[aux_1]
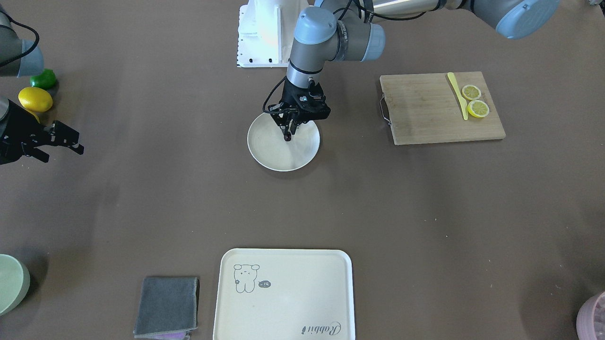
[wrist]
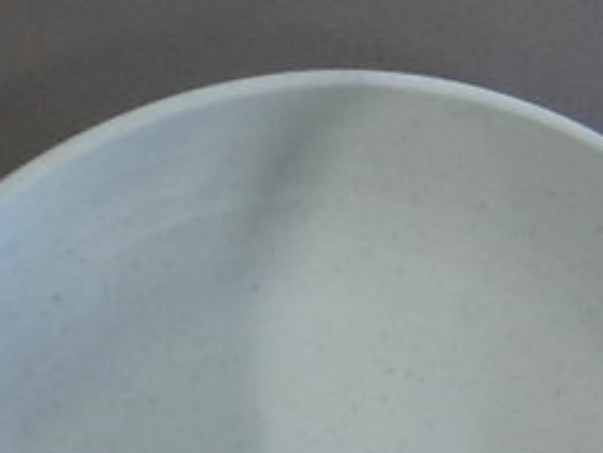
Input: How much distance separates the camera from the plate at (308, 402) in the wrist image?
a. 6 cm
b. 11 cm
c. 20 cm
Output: c. 20 cm
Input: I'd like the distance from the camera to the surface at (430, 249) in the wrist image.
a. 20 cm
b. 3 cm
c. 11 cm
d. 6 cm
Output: a. 20 cm
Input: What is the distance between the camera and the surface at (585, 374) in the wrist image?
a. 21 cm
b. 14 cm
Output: a. 21 cm
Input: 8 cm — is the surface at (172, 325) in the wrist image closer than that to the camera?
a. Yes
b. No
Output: b. No
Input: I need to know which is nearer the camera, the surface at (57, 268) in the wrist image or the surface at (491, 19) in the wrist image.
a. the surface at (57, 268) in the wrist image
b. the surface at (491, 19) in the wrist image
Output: a. the surface at (57, 268) in the wrist image
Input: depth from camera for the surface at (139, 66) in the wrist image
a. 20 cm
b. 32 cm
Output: a. 20 cm
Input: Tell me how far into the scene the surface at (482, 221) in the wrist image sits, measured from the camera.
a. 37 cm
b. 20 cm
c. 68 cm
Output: b. 20 cm
